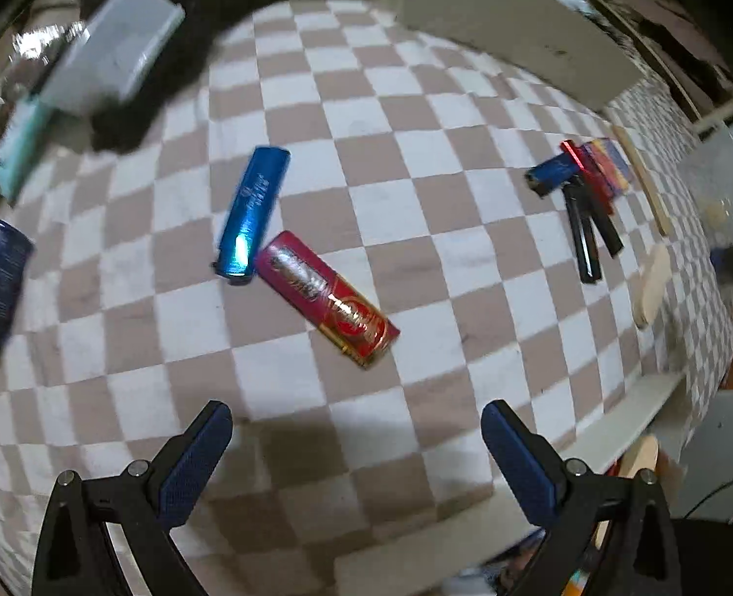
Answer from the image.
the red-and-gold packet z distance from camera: 0.142m
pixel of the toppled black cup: Can't see any toppled black cup
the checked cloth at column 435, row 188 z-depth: 0.175m
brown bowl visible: No
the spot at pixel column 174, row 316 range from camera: 0.134m
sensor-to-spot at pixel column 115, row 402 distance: 0.114m
